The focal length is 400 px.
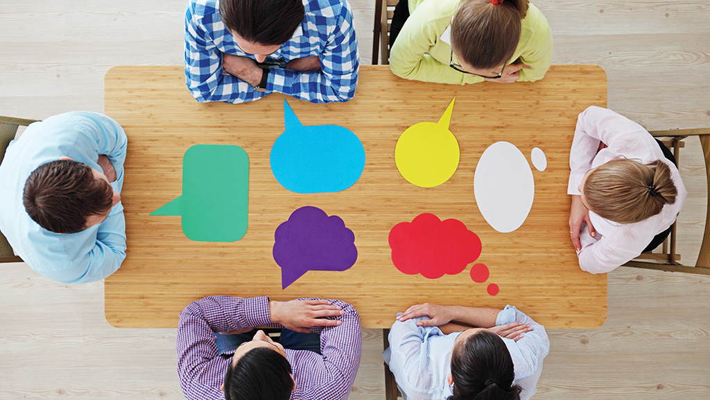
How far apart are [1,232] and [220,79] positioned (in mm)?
872

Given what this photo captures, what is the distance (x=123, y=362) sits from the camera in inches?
81.5

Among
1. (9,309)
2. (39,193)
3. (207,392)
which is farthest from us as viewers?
(9,309)

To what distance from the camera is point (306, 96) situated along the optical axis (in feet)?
4.51

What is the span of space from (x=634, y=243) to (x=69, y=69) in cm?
270

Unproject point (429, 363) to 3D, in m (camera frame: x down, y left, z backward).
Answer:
(0.56, -0.25, -1.36)

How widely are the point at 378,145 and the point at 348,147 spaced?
4.2 inches

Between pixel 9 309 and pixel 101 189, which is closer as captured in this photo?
pixel 101 189

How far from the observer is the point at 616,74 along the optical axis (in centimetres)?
214

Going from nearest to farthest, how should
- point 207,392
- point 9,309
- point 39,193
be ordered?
1. point 39,193
2. point 207,392
3. point 9,309

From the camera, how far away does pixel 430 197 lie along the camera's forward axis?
1397mm

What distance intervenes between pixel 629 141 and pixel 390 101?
2.62 ft

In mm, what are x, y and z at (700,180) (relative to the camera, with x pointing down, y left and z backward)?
(-105, -1828, -2105)

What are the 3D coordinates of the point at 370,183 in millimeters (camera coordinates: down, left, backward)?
(-57, -55, -1401)

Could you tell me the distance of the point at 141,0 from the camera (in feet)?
6.96

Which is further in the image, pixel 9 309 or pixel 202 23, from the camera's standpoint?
pixel 9 309

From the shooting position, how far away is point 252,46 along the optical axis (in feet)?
3.44

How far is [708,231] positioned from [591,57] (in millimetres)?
1190

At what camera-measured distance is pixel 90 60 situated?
2123mm

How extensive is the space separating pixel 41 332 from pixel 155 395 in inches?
26.8

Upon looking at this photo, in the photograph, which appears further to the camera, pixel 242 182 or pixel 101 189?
pixel 242 182

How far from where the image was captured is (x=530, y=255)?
1399 mm

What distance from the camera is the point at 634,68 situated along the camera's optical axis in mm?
2139
